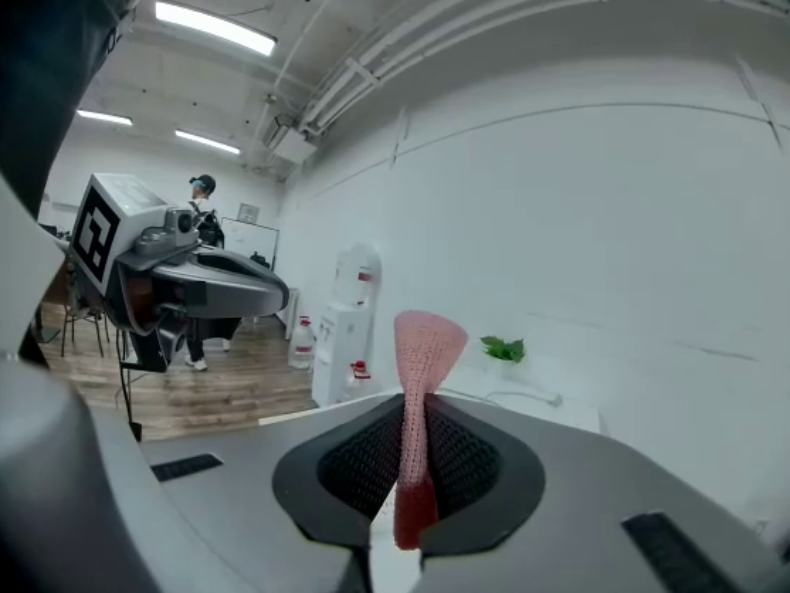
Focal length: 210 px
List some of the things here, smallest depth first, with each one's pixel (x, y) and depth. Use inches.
- green leafy plant: [497, 348], 34.9 in
- white water dispenser: [343, 327], 56.9 in
- whiteboard: [246, 239], 134.7 in

